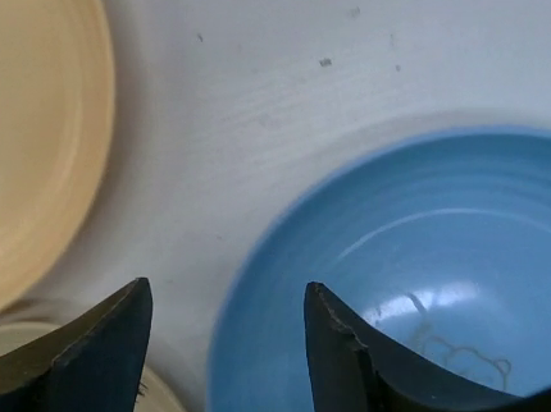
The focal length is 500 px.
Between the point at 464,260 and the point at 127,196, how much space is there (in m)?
0.14

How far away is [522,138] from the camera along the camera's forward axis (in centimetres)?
17.8

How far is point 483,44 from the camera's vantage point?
198mm

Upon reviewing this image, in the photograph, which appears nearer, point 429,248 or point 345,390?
point 345,390

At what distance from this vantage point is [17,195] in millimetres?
206

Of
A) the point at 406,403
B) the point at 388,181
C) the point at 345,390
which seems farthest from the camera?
the point at 388,181

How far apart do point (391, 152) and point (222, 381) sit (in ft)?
0.36

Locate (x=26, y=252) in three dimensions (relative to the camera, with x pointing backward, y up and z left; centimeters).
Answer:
(-20.1, -1.9, 10.3)

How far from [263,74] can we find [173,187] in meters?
0.06

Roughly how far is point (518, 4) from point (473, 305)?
0.379 ft

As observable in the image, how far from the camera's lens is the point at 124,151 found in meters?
0.21

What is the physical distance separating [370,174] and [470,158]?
36 mm

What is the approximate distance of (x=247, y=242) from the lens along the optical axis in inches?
8.13

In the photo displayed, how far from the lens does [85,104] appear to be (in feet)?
0.66

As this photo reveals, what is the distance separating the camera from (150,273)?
20.9 centimetres

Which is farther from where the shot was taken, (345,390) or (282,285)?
(282,285)

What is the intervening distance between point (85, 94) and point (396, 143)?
0.12 meters

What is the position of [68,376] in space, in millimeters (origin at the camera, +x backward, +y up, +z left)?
(-80, -29, 35)

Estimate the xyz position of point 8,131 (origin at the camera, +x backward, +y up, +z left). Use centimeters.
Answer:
(-20.5, 3.1, 11.2)

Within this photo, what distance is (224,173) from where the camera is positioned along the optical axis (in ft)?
0.68

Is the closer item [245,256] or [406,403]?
[406,403]

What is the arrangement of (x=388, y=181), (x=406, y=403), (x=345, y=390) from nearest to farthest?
1. (x=406, y=403)
2. (x=345, y=390)
3. (x=388, y=181)

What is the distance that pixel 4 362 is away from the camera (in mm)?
82
